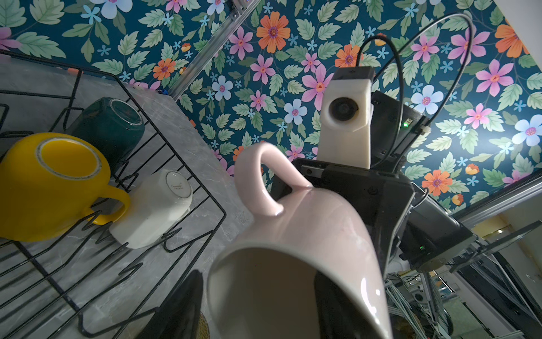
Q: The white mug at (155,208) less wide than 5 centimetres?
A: No
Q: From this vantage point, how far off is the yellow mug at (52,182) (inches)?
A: 7.3 inches
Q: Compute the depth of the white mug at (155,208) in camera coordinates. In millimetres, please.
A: 265 millimetres
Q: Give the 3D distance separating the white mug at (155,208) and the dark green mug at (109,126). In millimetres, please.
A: 126 millimetres
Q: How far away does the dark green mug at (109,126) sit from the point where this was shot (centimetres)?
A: 26.4 centimetres
